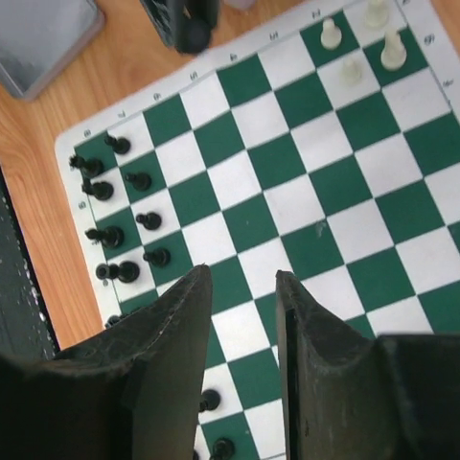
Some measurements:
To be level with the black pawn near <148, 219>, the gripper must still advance 13.4 centimeters.
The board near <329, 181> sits 17.7 centimeters from the gripper's fingertips.
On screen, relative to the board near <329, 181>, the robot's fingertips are lower.
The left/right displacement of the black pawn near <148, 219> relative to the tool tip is 8.3 centimeters to the left.
